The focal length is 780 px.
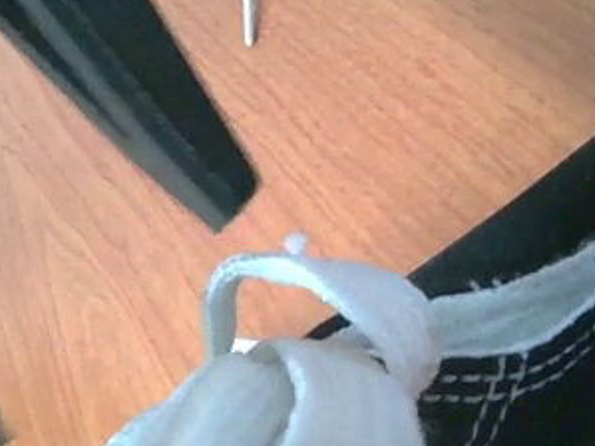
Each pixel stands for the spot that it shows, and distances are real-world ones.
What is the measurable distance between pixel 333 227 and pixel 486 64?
2.06 inches

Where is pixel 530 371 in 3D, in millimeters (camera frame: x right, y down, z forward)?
(31, 20, 109)

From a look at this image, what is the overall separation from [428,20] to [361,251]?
58 millimetres

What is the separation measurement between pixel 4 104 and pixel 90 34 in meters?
0.307

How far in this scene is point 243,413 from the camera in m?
0.079

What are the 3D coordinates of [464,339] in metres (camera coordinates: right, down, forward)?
(0.023, 0.016, 0.111)

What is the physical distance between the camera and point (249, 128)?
0.742 feet

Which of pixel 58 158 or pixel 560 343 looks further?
pixel 58 158

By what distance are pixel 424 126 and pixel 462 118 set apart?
1.0 cm

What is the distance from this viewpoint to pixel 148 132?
0.076m

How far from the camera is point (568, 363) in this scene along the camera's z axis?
0.353ft

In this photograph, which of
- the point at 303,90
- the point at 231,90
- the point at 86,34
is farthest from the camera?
the point at 231,90

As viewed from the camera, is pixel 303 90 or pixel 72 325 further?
pixel 72 325

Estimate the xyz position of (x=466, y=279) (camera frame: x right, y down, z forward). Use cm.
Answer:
(2.5, 0.8, 11.9)

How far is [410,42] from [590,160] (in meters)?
0.087

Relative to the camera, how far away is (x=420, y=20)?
0.631 feet

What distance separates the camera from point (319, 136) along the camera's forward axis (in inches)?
8.10

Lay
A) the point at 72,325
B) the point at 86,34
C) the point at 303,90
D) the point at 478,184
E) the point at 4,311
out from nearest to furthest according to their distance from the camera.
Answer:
the point at 86,34 < the point at 478,184 < the point at 303,90 < the point at 72,325 < the point at 4,311

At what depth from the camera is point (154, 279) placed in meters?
0.238

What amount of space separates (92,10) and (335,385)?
0.042 m

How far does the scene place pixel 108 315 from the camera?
251 mm

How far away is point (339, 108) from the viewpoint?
0.203m

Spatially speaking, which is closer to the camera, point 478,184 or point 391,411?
point 391,411
